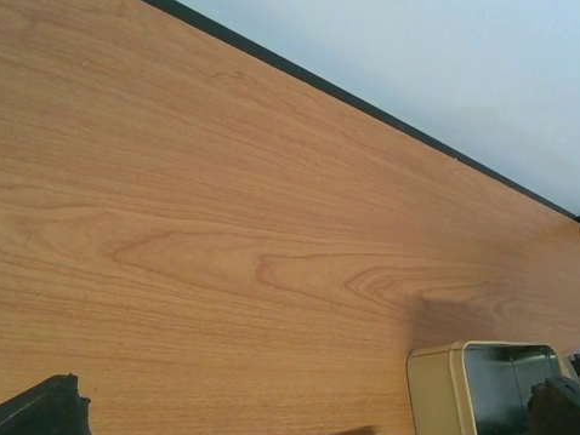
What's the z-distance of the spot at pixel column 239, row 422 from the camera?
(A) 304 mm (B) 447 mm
(A) 304 mm
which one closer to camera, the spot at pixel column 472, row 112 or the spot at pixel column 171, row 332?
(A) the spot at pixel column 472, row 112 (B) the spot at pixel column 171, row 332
(B) the spot at pixel column 171, row 332
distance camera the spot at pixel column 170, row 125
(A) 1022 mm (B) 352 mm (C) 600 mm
(B) 352 mm
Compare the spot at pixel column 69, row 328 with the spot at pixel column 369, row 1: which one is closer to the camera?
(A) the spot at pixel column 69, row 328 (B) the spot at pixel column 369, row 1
(A) the spot at pixel column 69, row 328
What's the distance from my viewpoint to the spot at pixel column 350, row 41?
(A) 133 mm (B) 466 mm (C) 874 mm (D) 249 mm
(B) 466 mm
